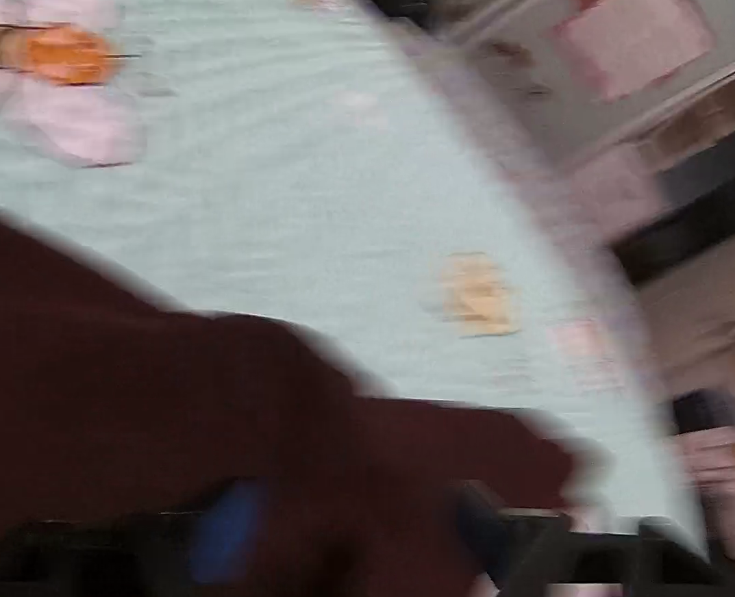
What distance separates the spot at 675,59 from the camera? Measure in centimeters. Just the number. 174.8
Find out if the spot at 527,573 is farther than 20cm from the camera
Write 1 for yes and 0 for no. 0
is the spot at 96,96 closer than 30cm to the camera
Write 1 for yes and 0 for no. 1
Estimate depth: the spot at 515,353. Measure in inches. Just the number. 15.8
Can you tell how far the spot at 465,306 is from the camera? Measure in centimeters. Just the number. 35.6
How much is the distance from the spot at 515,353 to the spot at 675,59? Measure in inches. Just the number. 83.6
